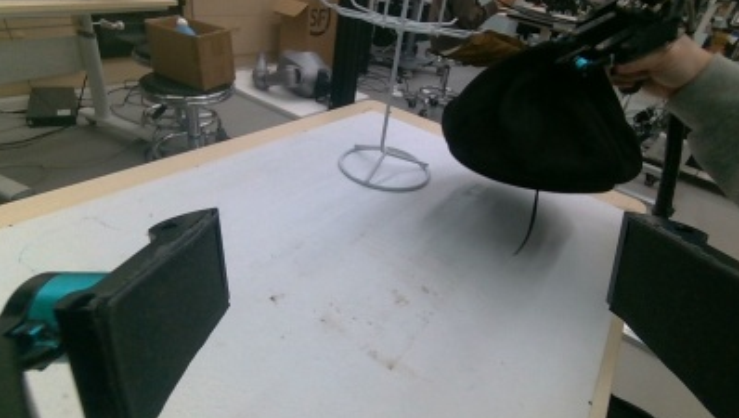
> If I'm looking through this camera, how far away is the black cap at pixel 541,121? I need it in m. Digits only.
0.43
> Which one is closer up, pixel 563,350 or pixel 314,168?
pixel 563,350
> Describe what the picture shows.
In a cluttered workroom, a black cap is held over a white tabletop next to a wire stand, with a gripper's two dark jaws in the foreground.
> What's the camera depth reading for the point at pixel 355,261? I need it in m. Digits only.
0.42
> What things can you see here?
A black cap, a wire stand, a table, gripper jaws, a stool, cardboard boxes and a person's hand
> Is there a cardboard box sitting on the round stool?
Yes, there is.
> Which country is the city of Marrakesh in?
Marrakesh is in Morocco.
